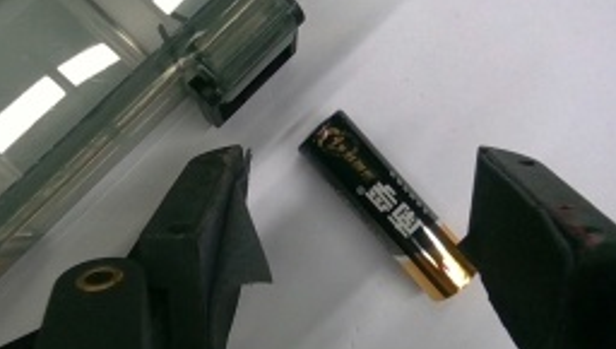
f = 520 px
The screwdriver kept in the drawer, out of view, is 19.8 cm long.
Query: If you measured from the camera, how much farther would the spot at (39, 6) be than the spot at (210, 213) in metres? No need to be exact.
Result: around 0.04 metres
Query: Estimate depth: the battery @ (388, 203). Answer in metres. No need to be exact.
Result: around 0.12 metres
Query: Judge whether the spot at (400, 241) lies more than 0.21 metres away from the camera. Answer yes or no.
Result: no
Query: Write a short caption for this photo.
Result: Battery between dark gripper jaws
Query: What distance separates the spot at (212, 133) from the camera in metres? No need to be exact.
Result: around 0.12 metres
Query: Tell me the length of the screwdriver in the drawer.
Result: 19.8 cm
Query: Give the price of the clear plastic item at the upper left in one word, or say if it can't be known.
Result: Unknown
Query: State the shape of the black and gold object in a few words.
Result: A slim cylinder
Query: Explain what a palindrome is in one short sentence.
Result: A palindrome is a word or phrase that reads the same backwards as forwards.
